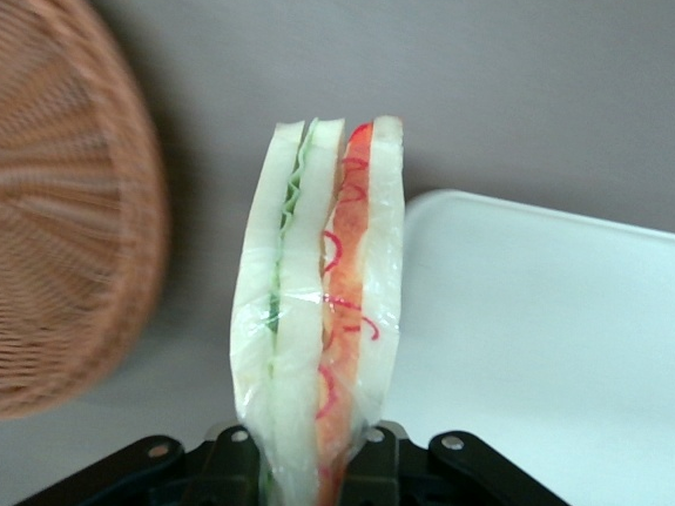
Estimate, in the real 3D scene, the distance from pixel (576, 404) to pixel (136, 432).
319 millimetres
What's the camera depth reading for the reddish-brown wicker basket?
281 millimetres
pixel (317, 14) further from lens than the sandwich
True or false?
true
Point to the cream tray.
(554, 353)
